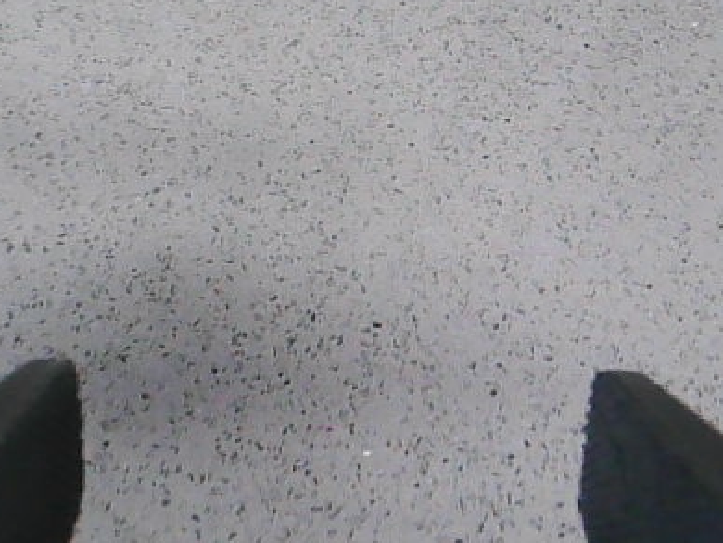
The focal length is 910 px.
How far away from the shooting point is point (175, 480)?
0.288 metres

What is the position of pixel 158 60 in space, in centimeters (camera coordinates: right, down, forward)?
(-7.8, -8.1, 34.6)

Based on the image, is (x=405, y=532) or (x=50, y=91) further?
(x=50, y=91)

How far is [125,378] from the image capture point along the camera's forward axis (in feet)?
0.977

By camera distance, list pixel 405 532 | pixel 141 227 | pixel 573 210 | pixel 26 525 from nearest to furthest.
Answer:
pixel 26 525
pixel 405 532
pixel 141 227
pixel 573 210

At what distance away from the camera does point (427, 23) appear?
366 millimetres

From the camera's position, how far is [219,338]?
30.6 centimetres

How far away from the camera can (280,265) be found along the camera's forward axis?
319 mm

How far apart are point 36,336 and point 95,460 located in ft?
0.152

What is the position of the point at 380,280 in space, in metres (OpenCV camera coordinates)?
(0.007, 0.003, 0.321)

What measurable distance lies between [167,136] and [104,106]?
0.027m

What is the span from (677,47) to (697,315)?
11.7 cm

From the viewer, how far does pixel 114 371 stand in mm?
298

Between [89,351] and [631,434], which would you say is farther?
[89,351]

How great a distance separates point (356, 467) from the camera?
11.63 inches

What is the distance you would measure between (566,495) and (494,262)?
0.082 m

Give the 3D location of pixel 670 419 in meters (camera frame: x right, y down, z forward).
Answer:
(0.033, 0.016, 0.101)

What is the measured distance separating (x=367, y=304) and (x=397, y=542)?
3.04 inches

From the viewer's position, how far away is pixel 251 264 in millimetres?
318

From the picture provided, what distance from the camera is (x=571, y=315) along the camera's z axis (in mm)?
324

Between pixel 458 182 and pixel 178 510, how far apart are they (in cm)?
15.1

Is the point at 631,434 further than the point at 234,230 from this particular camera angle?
No

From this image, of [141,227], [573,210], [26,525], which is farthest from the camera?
[573,210]
